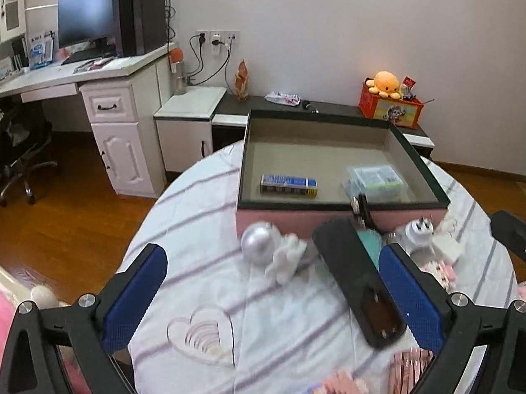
As far as I can tell, the silver ball at (256, 243) is 258 millimetres from the camera.
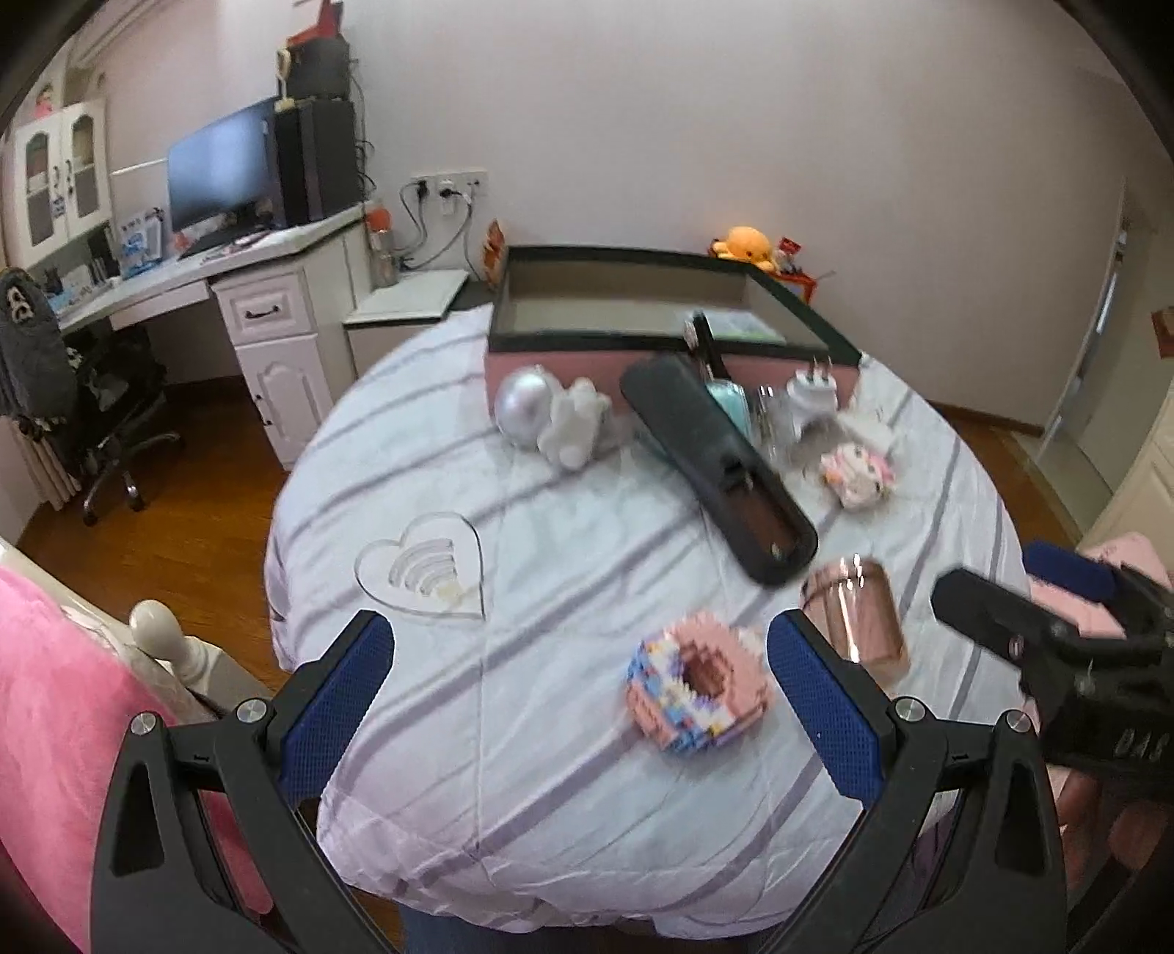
As far as I can tell, the white plush toy at (569, 439) is 249 millimetres from the camera.
